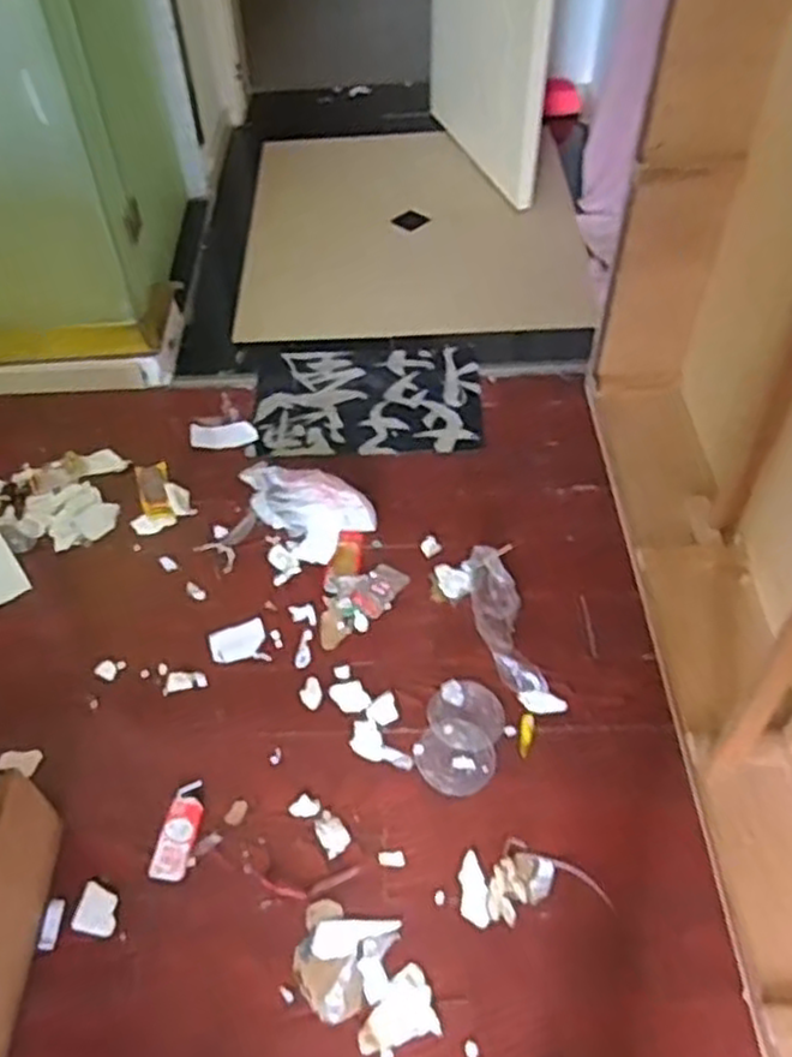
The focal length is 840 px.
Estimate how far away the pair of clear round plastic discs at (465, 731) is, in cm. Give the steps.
Edge pixels: (459, 679), (459, 797)
Real span ~ 21.3 cm
Span in the image = 797 - 679 = 118 px
Depth = focal length * real span / span in the image = 840 * 21.3 / 118 = 151.6 cm
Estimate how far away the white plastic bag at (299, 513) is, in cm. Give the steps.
Edge pixels: (253, 513), (376, 513)
Real span ~ 27.3 cm
Span in the image = 376 - 253 = 123 px
Depth = focal length * real span / span in the image = 840 * 27.3 / 123 = 186.4 cm
